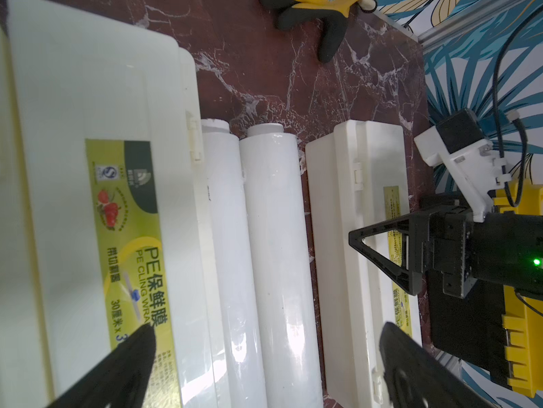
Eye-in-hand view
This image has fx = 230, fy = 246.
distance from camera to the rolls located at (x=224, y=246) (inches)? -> The depth is 7.7 inches.
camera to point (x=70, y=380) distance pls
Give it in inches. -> The depth is 4.2 inches.
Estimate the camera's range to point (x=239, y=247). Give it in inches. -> Maybe 8.0 inches.
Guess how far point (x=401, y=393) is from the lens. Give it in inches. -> Its depth is about 3.2 inches.
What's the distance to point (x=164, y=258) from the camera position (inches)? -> It's 5.2 inches away.
